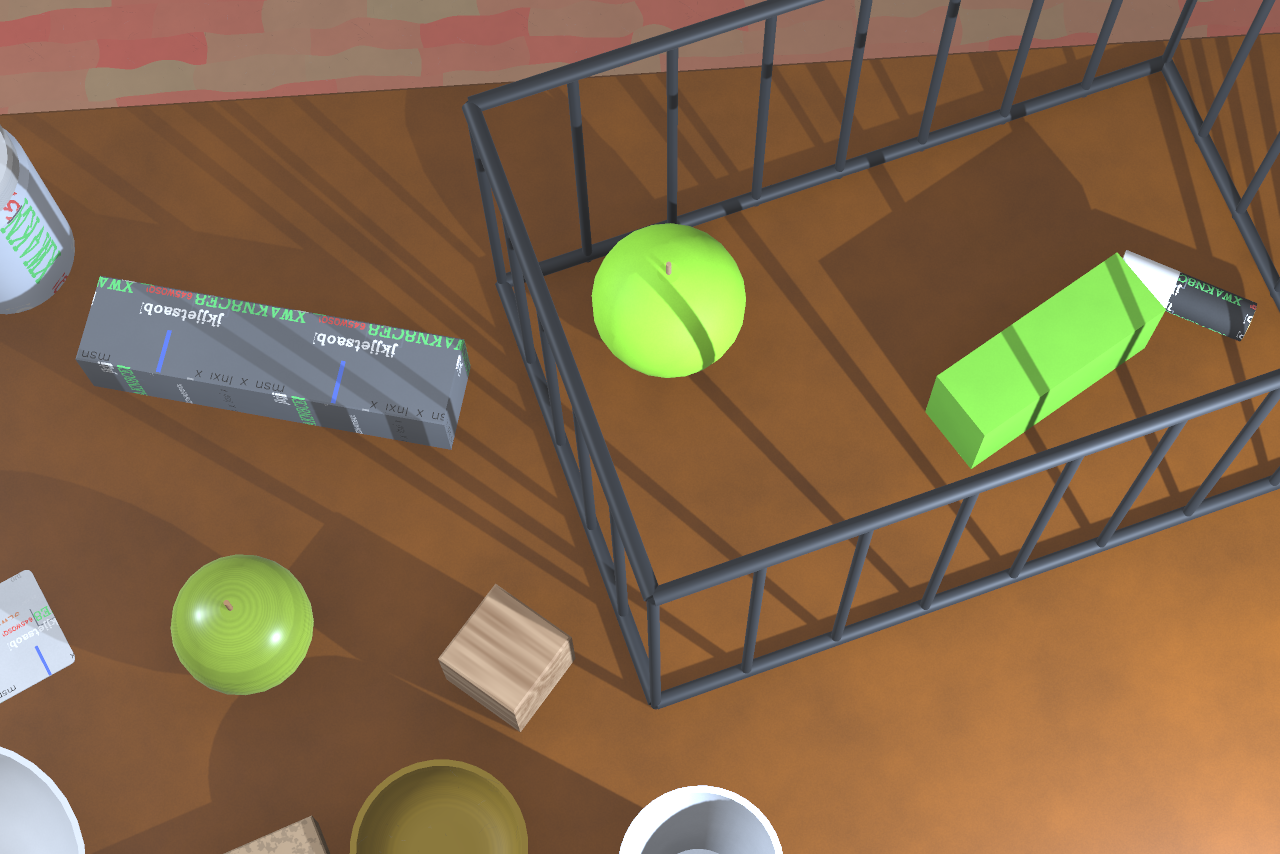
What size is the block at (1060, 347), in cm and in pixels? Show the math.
True size ≈ 12.0 cm
Opposite edges: (941, 431), (1146, 288)
Apparent size = sqrt((1146 - 941)^2 + (431 - 288)^2) = 250 px
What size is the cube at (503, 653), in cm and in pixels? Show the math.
True size ≈ 5.1 cm
Opposite edges: (464, 625), (551, 689)
Apparent size = sqrt((551 - 464)^2 + (689 - 625)^2) = 108 px
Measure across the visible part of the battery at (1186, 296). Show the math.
True size ≈ 5.8 cm
Opposite edges: (1139, 277), (1249, 322)
Apparent size = sqrt((1249 - 1139)^2 + (322 - 277)^2) = 119 px
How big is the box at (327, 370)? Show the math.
True size ≈ 18.8 cm
Opposite edges: (85, 328), (463, 395)
Apparent size = sqrt((463 - 85)^2 + (395 - 328)^2) = 384 px
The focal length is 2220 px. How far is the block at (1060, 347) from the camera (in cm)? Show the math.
Distance = focal length * true size / apparent size = 2220 * 12.0 / 250 = 106.6 cm
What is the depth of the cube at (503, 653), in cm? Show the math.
Distance = focal length * true size / apparent size = 2220 * 5.1 / 108 = 104.8 cm
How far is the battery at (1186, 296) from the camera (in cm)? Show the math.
Distance = focal length * true size / apparent size = 2220 * 5.8 / 119 = 108.2 cm
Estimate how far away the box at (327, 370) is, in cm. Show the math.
Distance = focal length * true size / apparent size = 2220 * 18.8 / 384 = 108.7 cm
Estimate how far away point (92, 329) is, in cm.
109.0
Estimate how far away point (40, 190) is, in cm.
107.8
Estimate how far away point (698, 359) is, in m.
1.076
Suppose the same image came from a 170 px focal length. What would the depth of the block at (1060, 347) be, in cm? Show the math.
Distance = focal length * true size / apparent size = 170 * 12.0 / 250 = 8.2 cm
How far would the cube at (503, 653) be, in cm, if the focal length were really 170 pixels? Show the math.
Distance = focal length * true size / apparent size = 170 * 5.1 / 108 = 8.0 cm
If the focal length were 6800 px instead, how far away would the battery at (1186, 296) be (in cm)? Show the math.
Distance = focal length * true size / apparent size = 6800 * 5.8 / 119 = 331.4 cm
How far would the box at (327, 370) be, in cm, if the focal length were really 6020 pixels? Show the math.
Distance = focal length * true size / apparent size = 6020 * 18.8 / 384 = 294.7 cm
